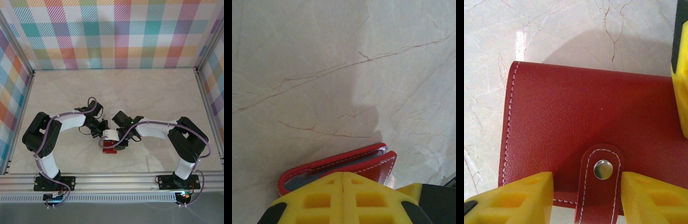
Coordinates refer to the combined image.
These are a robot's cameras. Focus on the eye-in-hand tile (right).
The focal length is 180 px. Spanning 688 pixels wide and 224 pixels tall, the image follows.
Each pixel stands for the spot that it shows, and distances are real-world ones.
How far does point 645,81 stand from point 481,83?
0.322 ft

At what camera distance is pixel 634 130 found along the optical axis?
3.54 inches

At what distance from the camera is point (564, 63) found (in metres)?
0.113

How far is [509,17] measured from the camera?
117mm

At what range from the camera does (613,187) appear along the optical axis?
0.088 meters

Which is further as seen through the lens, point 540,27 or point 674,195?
point 540,27

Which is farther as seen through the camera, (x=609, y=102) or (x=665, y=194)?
(x=609, y=102)

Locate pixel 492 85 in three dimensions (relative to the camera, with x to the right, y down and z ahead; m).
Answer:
(-0.052, -0.017, 0.116)

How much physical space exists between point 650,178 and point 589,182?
29mm

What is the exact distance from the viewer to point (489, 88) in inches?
4.59

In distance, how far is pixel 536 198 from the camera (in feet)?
0.219

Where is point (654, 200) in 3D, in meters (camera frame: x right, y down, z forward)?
(0.030, 0.034, 0.069)

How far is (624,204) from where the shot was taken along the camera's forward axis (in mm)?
85

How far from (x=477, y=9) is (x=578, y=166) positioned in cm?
11.6

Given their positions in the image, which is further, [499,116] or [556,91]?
[499,116]

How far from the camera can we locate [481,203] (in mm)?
64

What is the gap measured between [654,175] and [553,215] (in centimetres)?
6.5
